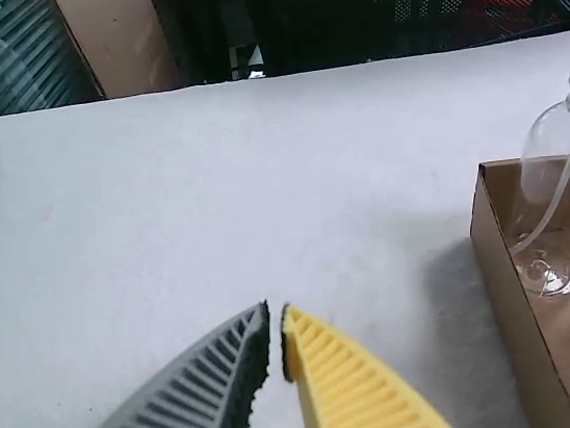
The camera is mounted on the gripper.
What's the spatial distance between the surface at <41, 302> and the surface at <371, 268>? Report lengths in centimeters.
20.3 cm.
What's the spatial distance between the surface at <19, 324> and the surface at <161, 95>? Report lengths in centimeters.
26.4 cm.
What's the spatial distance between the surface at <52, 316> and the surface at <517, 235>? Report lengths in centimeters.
26.8 cm.
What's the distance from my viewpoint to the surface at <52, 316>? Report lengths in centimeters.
28.6 cm.
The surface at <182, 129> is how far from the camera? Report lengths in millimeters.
418 mm.
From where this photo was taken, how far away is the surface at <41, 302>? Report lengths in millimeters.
296 mm.
